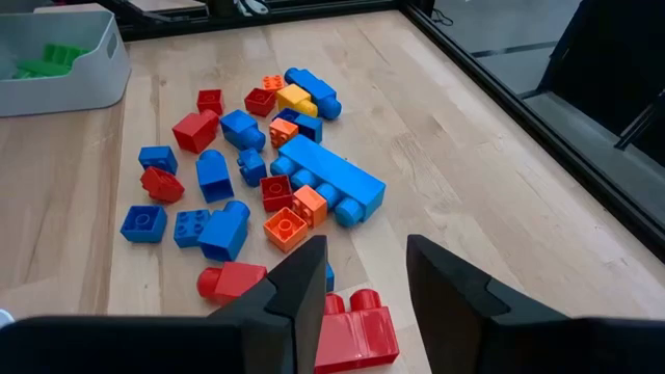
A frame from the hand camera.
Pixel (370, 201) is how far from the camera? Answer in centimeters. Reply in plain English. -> 35.0 centimetres or so.
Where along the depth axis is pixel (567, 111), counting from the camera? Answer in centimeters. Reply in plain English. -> Maybe 189.1 centimetres.
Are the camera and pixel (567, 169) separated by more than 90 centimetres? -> No.
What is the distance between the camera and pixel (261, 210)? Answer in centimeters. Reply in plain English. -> I'd estimate 37.4 centimetres.
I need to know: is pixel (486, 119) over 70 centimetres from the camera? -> No.
